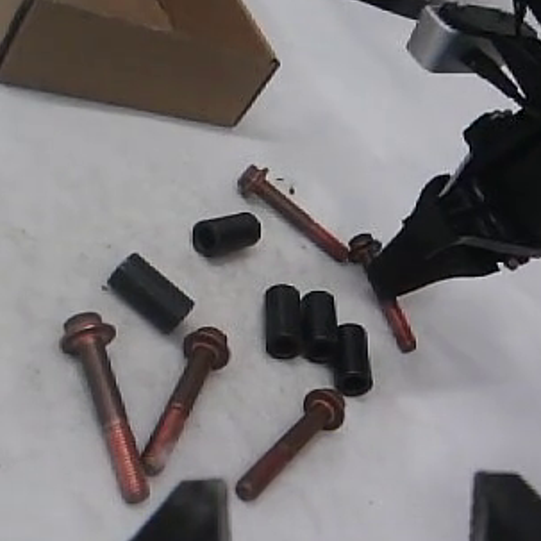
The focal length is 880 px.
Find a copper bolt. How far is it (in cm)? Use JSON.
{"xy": [86, 336], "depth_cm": 33.1}
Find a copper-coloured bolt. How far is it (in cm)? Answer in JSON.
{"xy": [206, 345], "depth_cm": 36.6}
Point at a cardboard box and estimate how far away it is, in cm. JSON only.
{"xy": [122, 34], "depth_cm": 42.2}
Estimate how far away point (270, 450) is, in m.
0.353
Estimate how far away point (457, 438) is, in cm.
45.4
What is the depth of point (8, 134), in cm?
39.3
